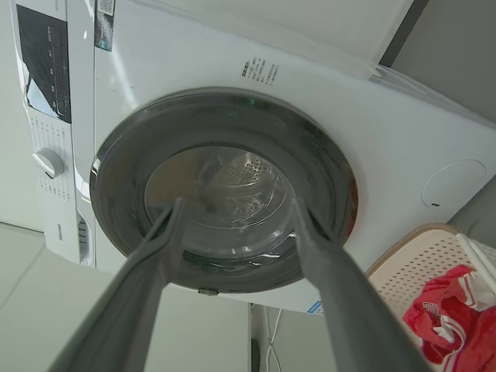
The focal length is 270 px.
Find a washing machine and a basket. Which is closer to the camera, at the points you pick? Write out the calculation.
Washing machine: pixel (185, 108), depth: about 36.2 cm
Basket: pixel (437, 249), depth: about 48.4 cm
Comparison: 36.2 < 48.4
Closer to the camera: washing machine
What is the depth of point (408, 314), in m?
0.530
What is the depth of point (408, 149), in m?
0.438
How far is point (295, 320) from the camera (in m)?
1.128
